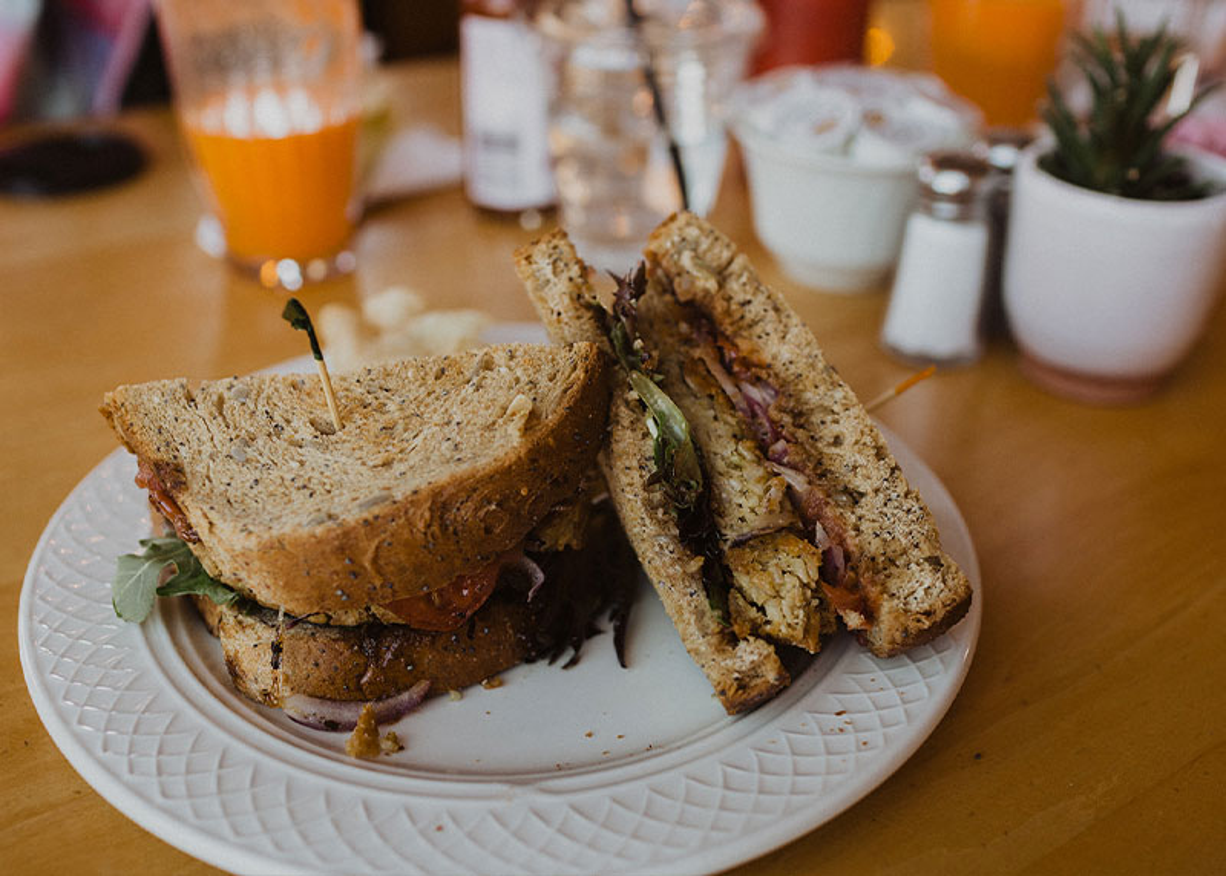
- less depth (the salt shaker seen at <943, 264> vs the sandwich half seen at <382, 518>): sandwich half
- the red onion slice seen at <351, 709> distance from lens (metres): 0.447
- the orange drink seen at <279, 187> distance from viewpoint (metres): 0.655
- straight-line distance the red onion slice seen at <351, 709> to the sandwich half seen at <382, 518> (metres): 0.058
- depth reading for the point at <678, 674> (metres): 0.463
